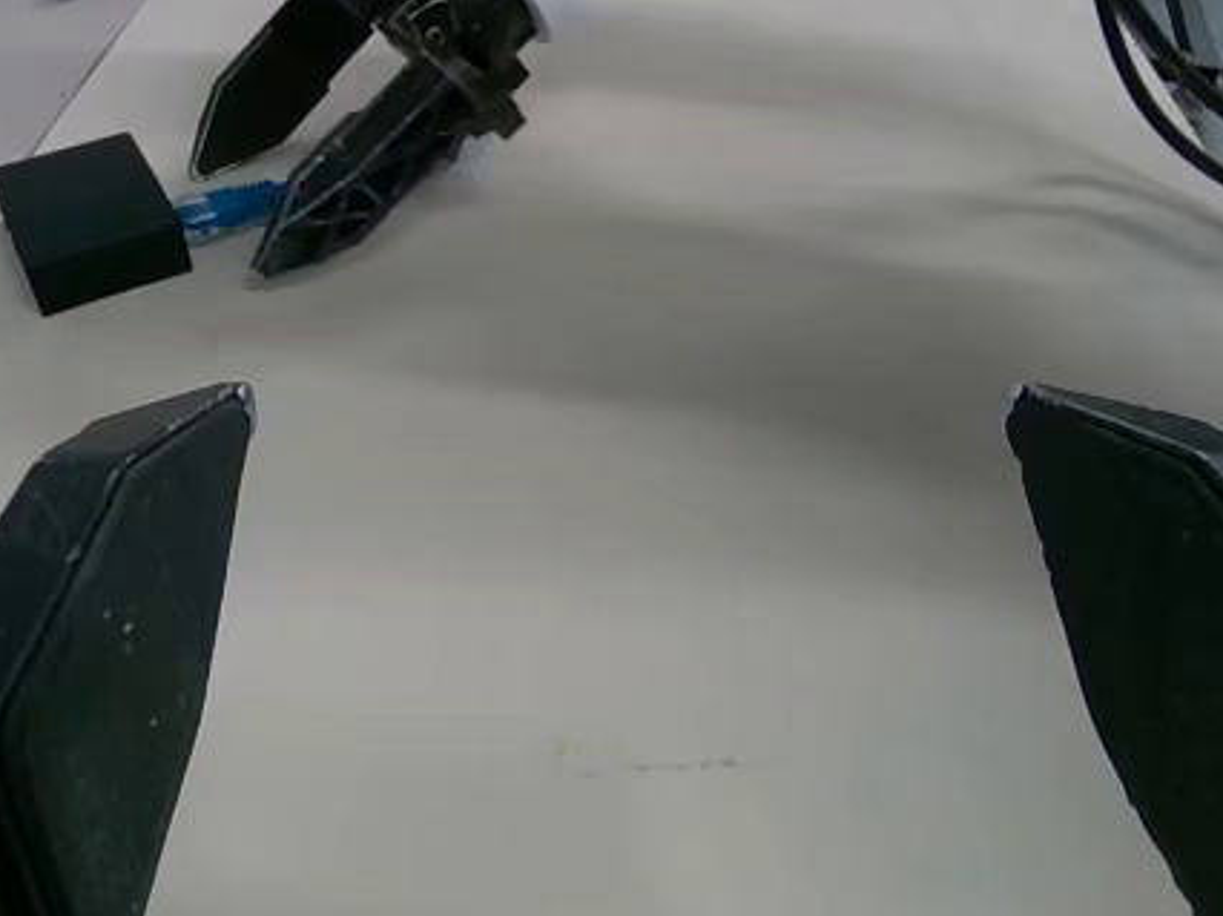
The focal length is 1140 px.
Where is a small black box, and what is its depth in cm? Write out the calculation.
Position in the image: (90, 219)
Endpoints: (16, 244), (164, 197)
Apparent span = sqrt((164 - 16)^2 + (244 - 197)^2) = 155 px
Real span: about 4.2 cm
Distance = focal length * real span / apparent span = 1140 * 4.2 / 155 = 30.9 cm
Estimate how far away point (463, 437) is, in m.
0.277
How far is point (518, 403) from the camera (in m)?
0.286
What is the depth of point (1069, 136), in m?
0.377
